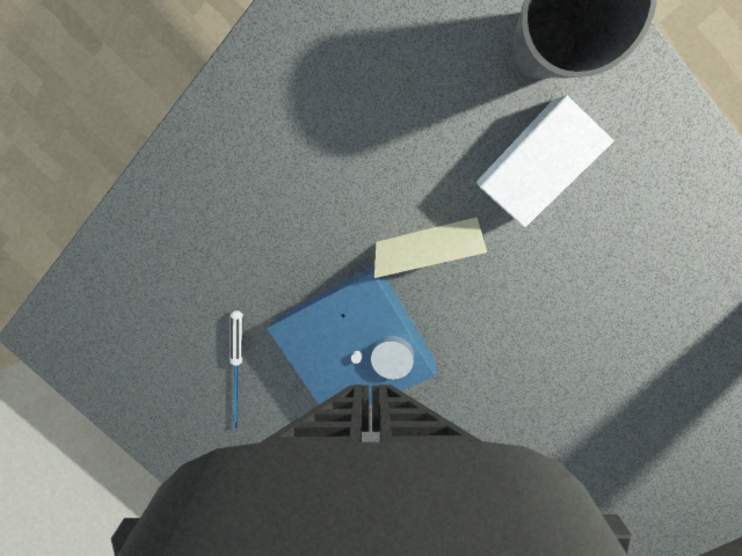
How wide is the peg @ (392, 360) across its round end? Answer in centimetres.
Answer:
4 cm.
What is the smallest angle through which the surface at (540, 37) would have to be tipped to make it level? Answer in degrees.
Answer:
0 deg.
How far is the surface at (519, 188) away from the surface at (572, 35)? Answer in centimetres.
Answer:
12 cm.
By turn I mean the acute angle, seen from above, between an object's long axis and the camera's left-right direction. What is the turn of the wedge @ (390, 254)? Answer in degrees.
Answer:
16 deg.
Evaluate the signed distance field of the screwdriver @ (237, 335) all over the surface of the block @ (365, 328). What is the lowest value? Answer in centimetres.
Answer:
3 cm.
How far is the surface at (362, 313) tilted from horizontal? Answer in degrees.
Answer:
0 deg.
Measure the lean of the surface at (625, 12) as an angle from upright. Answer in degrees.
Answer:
6 deg.
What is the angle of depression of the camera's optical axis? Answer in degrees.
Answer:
70 deg.
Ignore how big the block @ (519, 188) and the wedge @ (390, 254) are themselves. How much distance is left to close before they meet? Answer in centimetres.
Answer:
2 cm.
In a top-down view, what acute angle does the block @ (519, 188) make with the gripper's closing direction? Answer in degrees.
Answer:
50 deg.
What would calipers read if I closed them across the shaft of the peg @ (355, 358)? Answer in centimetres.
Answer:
1 cm.
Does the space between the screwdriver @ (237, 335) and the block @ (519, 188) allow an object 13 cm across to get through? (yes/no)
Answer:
Yes.
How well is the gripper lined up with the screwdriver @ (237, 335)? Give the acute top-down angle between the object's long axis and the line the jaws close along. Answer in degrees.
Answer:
83 deg.
